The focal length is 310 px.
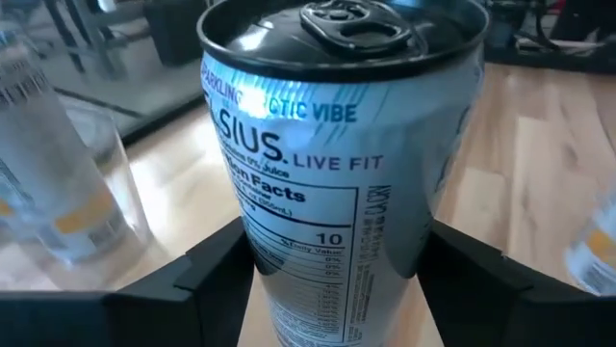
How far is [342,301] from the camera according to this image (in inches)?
3.23

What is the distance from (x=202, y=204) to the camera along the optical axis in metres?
0.297

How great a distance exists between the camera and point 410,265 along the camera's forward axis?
0.276 ft

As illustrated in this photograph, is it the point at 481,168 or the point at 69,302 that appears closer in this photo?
the point at 69,302

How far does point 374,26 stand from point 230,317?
7.6 centimetres

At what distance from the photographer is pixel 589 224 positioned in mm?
199

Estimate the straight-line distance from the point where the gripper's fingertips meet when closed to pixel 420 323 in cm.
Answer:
13.2

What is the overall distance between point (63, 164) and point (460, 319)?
247mm

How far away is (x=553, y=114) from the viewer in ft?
1.323

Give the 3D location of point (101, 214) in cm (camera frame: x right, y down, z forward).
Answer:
(-16.3, 3.0, 24.2)

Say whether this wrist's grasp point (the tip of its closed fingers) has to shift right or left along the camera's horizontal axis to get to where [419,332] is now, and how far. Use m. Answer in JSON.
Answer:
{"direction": "right", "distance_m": 0.059}

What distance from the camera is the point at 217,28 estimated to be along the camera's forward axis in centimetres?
6.6

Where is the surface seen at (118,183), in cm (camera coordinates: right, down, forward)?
(-15.9, 0.6, 25.7)

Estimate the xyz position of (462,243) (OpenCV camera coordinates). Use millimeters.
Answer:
(40, 18, 82)

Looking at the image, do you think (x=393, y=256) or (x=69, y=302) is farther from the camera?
(x=393, y=256)

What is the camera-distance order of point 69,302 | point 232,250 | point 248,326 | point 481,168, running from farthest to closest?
point 481,168 → point 248,326 → point 232,250 → point 69,302

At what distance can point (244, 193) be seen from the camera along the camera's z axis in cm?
7.0

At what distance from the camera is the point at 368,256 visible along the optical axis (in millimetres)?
72

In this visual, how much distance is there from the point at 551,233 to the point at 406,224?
0.256 m

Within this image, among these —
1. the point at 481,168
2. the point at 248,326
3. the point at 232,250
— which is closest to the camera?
the point at 232,250

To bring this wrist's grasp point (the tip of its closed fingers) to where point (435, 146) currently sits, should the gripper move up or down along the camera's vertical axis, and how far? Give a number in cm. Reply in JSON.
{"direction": "up", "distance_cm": 2.4}

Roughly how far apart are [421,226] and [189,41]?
3.756m

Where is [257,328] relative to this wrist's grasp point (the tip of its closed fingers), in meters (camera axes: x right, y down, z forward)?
(-0.044, 0.080, 0.092)

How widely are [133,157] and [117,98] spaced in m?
2.855

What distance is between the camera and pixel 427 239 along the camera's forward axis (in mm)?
89

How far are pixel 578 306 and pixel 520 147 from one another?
36.2cm

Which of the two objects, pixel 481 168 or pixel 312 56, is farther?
pixel 481 168
